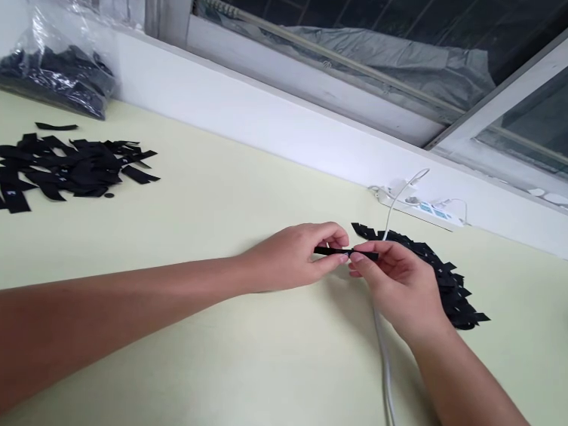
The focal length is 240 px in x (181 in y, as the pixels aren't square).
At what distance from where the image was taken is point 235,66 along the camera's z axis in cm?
52.2

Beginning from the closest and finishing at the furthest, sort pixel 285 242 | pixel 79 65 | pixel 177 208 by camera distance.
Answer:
1. pixel 285 242
2. pixel 177 208
3. pixel 79 65

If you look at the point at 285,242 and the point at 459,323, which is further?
the point at 459,323

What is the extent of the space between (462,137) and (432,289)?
0.54m

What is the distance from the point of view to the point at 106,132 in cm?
39.2

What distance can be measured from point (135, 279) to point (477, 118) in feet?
2.33

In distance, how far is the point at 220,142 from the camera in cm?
50.5

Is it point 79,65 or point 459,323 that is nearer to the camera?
point 459,323

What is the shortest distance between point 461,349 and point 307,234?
185 mm

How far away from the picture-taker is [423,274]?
0.24 metres

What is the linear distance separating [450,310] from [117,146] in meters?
0.60

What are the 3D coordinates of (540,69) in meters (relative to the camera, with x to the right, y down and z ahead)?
(0.447, -0.333, 0.423)

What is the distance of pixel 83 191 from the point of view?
282mm

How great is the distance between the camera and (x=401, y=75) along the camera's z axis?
0.67 meters

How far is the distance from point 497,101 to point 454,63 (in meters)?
0.25

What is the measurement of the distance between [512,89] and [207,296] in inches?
26.79

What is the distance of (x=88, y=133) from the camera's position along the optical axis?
37.0 cm

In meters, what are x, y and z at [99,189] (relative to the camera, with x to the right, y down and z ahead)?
(-0.224, -0.038, 0.292)

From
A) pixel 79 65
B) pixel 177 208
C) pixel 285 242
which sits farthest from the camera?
pixel 79 65

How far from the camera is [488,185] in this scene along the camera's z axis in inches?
25.68

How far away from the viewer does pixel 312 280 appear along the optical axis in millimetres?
245

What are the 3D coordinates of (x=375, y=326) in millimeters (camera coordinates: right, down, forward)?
(109, 179, 287)
